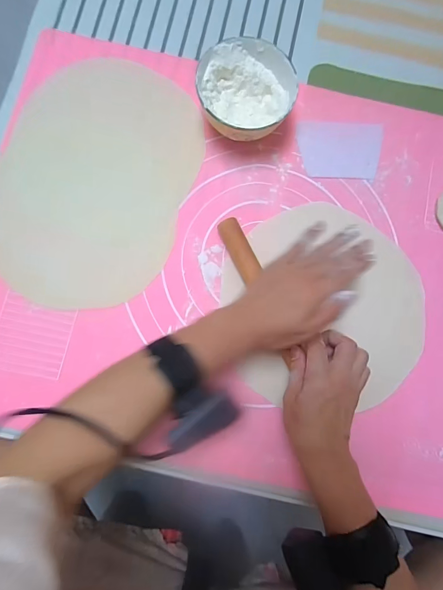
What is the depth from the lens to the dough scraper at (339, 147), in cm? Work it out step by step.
Edge pixels: (297, 147), (380, 151)
Physical span parallel to the image plane ≈ 11.0 cm
Span in the image = √((380 − 297)² + (151 − 147)²) = 83 px
Focal length ≈ 330 px
Depth = focal length × physical span / span in the image = 330 × 11.0 / 83 = 43.7 cm
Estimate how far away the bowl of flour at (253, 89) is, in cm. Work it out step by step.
Edge pixels: (244, 36), (244, 141)
Physical span parallel to the image plane ≈ 13.1 cm
Span in the image = 141 − 36 = 105 px
Depth = focal length × physical span / span in the image = 330 × 13.1 / 105 = 41.2 cm
